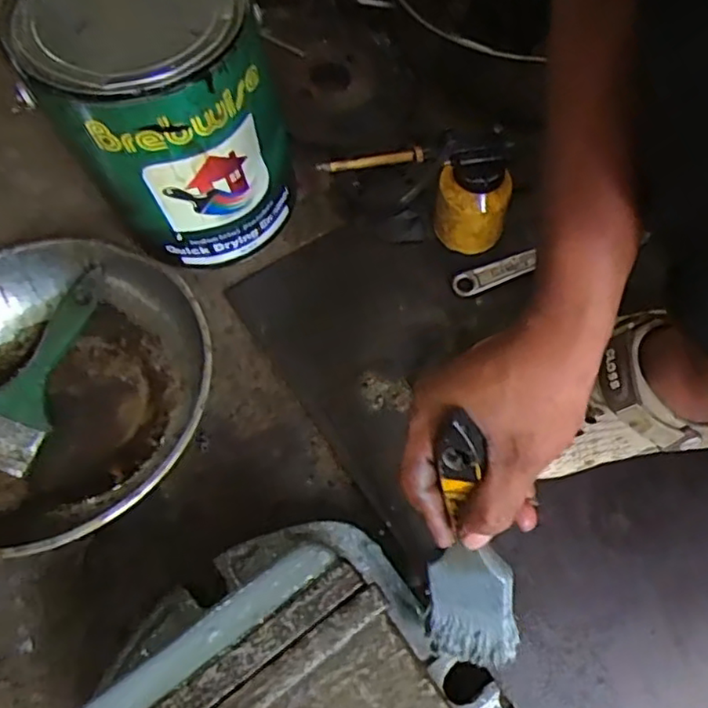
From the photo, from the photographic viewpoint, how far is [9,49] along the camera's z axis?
0.429m

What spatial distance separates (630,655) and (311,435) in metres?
0.283

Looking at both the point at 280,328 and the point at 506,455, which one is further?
the point at 280,328

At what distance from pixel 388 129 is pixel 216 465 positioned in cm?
36.1

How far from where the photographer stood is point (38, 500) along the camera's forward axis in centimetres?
51.6

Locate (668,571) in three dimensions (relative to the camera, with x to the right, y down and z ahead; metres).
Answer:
(0.228, 0.157, 0.439)

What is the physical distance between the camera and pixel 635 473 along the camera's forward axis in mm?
458

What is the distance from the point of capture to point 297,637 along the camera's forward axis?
0.350m

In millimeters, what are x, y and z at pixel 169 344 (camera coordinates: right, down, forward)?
(-158, -9, 571)

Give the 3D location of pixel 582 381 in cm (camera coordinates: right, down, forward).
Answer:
(10.6, 1.3, 28.3)

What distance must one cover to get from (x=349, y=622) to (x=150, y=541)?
0.704ft

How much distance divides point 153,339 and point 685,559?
469 mm

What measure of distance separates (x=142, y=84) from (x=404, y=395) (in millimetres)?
283

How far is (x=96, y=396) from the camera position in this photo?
56.5cm

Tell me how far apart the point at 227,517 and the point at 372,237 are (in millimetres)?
279

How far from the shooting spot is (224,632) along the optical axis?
1.176 feet

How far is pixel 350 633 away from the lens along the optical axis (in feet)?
1.135

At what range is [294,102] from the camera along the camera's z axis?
0.639m

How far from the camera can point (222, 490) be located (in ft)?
1.687

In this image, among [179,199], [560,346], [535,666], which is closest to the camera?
[560,346]

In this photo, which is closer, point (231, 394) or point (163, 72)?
point (163, 72)

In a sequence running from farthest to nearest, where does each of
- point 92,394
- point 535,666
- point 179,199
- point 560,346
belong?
1. point 92,394
2. point 179,199
3. point 535,666
4. point 560,346

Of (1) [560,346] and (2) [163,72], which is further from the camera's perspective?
(2) [163,72]
